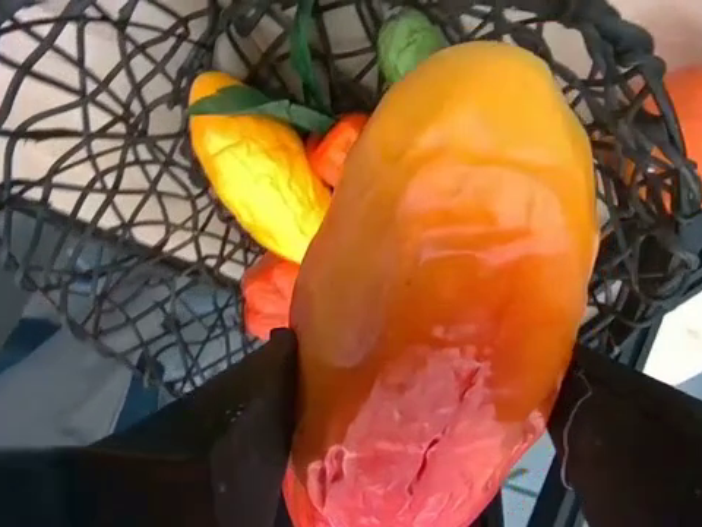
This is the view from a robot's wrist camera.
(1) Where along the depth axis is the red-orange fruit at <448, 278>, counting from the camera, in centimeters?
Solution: 7.7
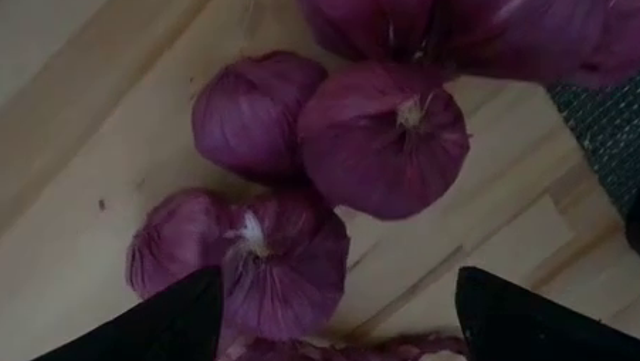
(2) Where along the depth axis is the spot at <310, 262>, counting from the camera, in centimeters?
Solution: 14.0
